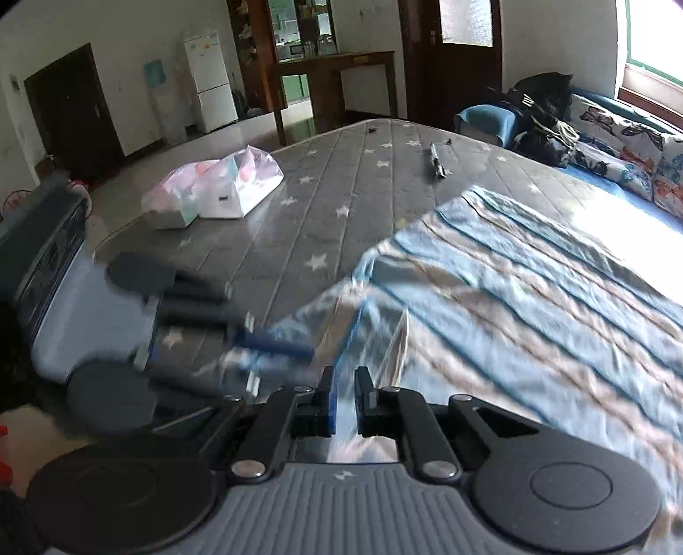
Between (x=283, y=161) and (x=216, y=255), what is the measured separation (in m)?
0.295

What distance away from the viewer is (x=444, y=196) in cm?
42.9

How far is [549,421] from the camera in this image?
18.3 cm

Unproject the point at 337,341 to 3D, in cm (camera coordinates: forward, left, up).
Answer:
(26.0, 0.4, -5.2)

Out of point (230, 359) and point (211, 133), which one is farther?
point (211, 133)

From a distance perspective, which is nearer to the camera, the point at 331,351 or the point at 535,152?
the point at 331,351

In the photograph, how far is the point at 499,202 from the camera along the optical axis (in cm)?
39.0

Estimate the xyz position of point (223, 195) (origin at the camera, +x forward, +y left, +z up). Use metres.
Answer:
(0.436, 0.169, 0.119)

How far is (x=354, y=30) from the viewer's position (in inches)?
99.25

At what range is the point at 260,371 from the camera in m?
0.243

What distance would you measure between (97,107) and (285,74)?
10.008 ft

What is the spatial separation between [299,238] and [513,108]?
1.560 m

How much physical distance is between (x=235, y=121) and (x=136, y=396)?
16.714 ft

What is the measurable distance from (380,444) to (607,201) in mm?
533

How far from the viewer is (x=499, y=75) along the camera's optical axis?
1.908m

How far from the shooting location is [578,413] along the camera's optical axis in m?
0.181

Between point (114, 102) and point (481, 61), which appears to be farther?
point (114, 102)

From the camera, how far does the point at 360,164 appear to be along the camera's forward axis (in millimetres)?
541

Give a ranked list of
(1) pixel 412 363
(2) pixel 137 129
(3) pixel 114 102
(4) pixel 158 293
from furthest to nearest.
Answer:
1. (2) pixel 137 129
2. (3) pixel 114 102
3. (1) pixel 412 363
4. (4) pixel 158 293

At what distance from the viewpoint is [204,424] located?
0.221 feet

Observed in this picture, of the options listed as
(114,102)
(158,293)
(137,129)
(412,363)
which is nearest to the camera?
(158,293)

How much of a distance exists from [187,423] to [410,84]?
10.227 feet

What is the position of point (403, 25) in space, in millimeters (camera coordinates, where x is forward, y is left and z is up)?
(2168, -529, 2211)
